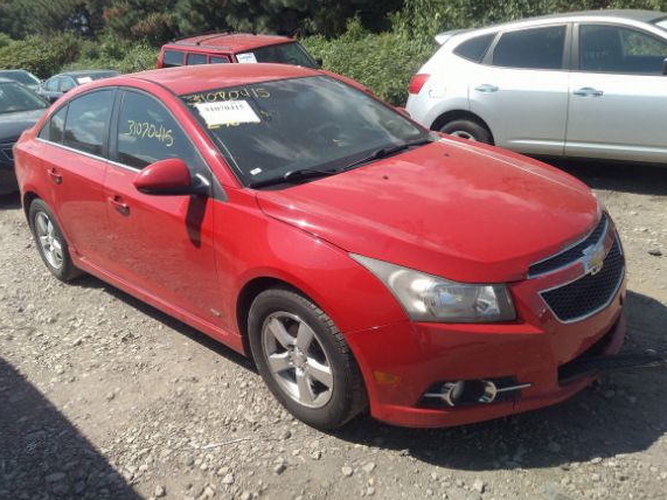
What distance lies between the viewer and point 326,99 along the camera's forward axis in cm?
406

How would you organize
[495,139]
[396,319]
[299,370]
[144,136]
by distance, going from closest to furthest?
[396,319]
[299,370]
[144,136]
[495,139]

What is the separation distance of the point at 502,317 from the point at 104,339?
277 centimetres

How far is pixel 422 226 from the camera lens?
9.43ft

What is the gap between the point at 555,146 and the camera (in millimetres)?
6368

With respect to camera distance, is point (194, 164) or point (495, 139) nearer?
point (194, 164)

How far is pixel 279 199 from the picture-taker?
312 centimetres

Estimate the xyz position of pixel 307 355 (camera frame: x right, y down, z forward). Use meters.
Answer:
(-0.12, 0.49, 3.04)

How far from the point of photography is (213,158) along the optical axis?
11.0 ft

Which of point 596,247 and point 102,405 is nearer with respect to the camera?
point 596,247

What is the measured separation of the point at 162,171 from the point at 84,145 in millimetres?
1462

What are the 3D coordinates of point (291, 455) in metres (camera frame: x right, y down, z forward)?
(-0.20, 0.97, 3.06)

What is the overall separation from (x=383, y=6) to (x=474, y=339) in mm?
16689

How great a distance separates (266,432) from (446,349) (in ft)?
3.66

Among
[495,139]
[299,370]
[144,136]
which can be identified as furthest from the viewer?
[495,139]

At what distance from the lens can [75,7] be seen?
37483mm

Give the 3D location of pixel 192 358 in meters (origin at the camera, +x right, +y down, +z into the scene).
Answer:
(-0.86, 0.66, 3.95)

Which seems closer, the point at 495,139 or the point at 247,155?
the point at 247,155

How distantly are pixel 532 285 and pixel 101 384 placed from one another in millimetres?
2516

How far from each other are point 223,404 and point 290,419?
0.41 m

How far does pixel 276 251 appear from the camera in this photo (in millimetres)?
2969

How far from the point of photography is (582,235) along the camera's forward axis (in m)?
2.98

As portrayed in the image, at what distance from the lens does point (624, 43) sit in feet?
19.6
